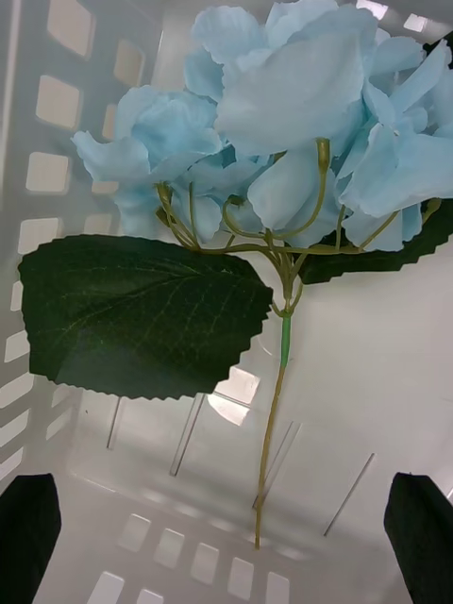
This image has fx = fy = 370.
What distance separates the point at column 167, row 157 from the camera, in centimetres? About 12.6 centimetres from the camera.
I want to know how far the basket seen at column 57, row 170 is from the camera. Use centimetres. 14.3 centimetres.
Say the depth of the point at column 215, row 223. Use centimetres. Around 15.2 centimetres.
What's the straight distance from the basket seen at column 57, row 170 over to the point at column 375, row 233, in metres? Roughly 0.120 metres in a straight line.
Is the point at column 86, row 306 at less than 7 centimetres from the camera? no
